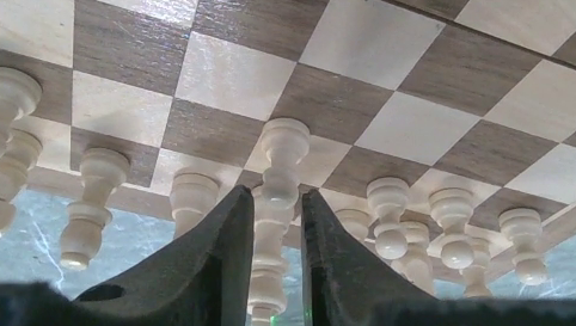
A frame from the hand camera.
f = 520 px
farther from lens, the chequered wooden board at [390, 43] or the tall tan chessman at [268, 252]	the tall tan chessman
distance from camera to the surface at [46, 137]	7.3 inches
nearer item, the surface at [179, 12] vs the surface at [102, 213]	the surface at [179, 12]
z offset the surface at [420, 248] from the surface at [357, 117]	2.0 inches
